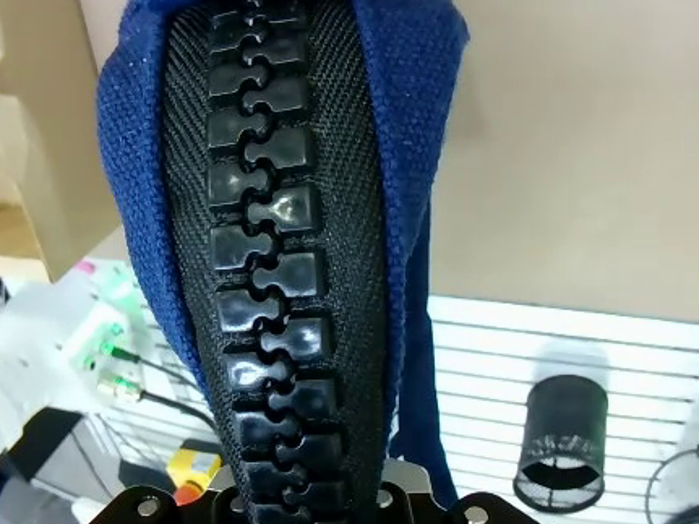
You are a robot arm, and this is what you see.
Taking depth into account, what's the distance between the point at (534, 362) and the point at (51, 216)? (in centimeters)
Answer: I'd say 41.5 cm.
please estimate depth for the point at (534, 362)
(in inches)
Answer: The camera is 20.4 in from the point at (534, 362).
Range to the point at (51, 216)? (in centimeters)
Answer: About 29.6 cm.
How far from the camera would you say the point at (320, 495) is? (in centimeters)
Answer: It's about 8.1 cm away.
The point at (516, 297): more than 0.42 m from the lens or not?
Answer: No
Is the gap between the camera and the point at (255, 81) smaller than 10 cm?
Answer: Yes
